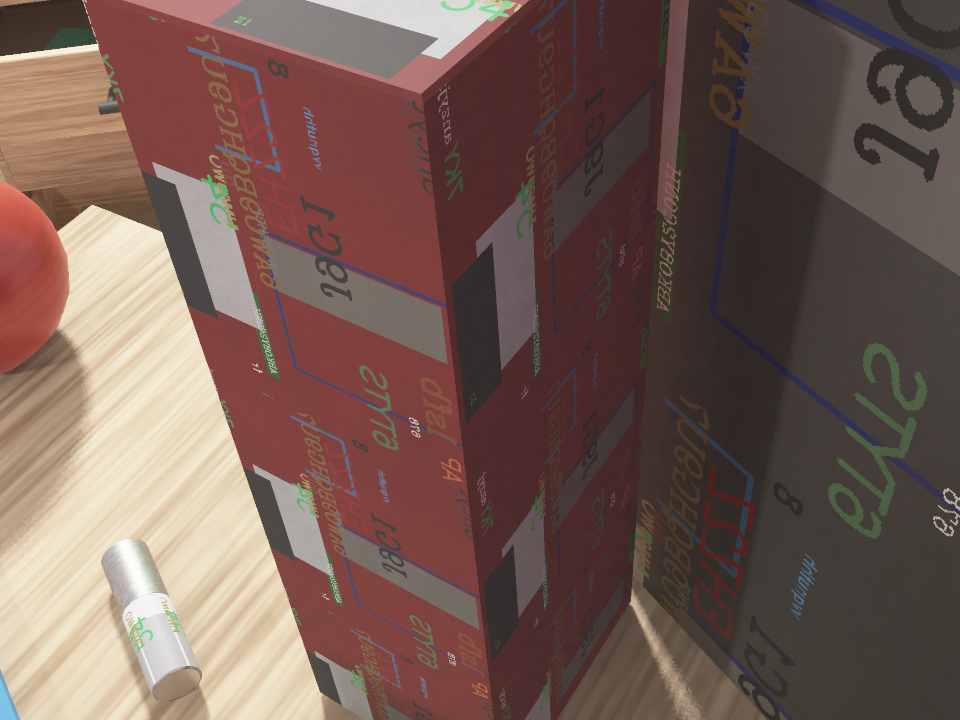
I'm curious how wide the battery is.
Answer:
1.4cm
